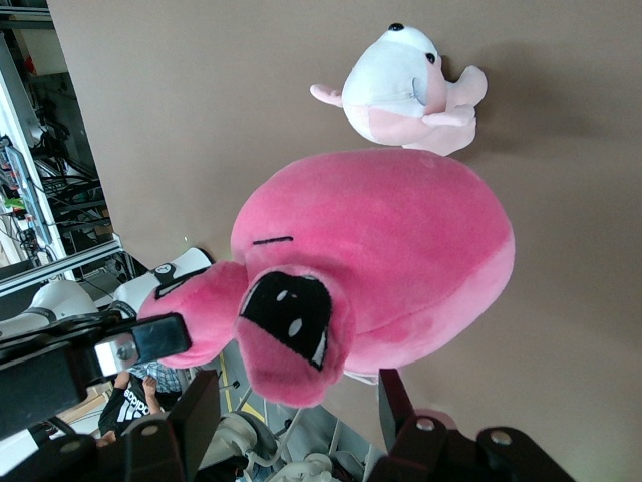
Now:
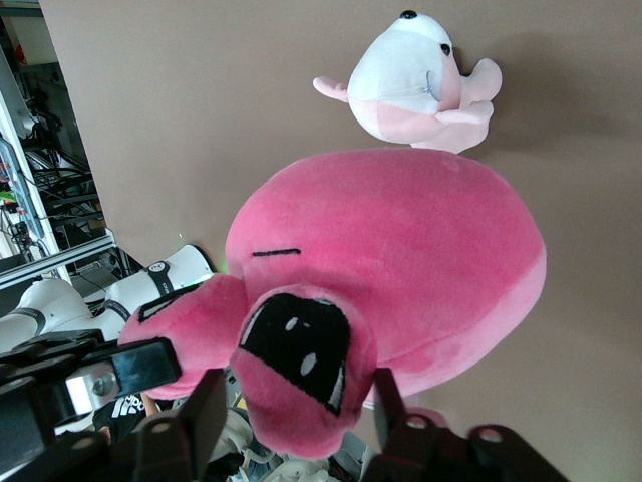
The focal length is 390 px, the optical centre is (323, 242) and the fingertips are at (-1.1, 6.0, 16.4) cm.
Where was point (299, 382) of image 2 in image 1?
[287, 341]
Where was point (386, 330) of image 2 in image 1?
[366, 305]
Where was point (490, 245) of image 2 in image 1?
[457, 231]
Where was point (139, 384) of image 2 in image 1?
[156, 352]
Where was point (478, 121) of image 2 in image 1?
[460, 123]
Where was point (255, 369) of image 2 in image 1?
[251, 331]
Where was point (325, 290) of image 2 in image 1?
[311, 269]
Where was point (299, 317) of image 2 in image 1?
[288, 290]
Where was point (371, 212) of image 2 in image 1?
[353, 203]
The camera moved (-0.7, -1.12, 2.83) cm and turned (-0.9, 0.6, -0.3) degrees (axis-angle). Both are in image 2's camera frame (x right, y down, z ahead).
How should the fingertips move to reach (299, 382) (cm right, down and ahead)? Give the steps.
In image 1: (287, 341)
Lens distortion: small
Without the rotation = (287, 341) rotated by (0.9, -0.6, 0.3) degrees = (283, 334)
Shift in y = 334 − 382 = -48 px
Pixels from centre = 334 − 242 = 92 px
Depth = (focal length × move down − pixels from centre × move ahead) ÷ shift = (390 × (-1.12) − 92 × 2.83) ÷ (-48) = (-436.8 − 260.36) ÷ (-48) = -697.16 ÷ (-48) = 14.5 cm
Right of the camera = (x − centre x) × depth ÷ focal length = (299 − 323) × 14.5 ÷ 390 = -0.9 cm
Down from the camera = (y − centre y) × depth ÷ focal length = (382 − 242) × 14.5 ÷ 390 = 5.2 cm
From the fingertips = (right, down, depth) − fingertips = (-0.9, 5.2, 14.5) − (-1.1, 6.0, 16.4) = (0.2, -0.8, -1.9) cm
Between the fingers? yes
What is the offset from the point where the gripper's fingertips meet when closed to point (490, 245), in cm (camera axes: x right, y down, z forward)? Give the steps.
In image 1: (457, 231)
Lens distortion: small
Without the rotation = (457, 231) rotated by (0.9, -0.6, 0.3) degrees = (453, 226)
Shift in x = 453 − 490 = -37 px
Pixels from centre = 453 − 323 = 130 px
Depth = (focal length × move right − pixels from centre × move ahead) ÷ shift = (390 × (-0.7) − 130 × 2.83) ÷ (-37) = (-273 − 367.9) ÷ (-37) = -640.9 ÷ (-37) = 17.3 cm
Right of the camera = (x − centre x) × depth ÷ focal length = (490 − 323) × 17.3 ÷ 390 = 7.4 cm
Down from the camera = (y − centre y) × depth ÷ focal length = (245 − 242) × 17.3 ÷ 390 = 0.1 cm
From the fingertips = (right, down, depth) − fingertips = (7.4, 0.1, 17.3) − (-1.1, 6.0, 16.4) = (8.5, -5.9, 0.9) cm
Between the fingers? no
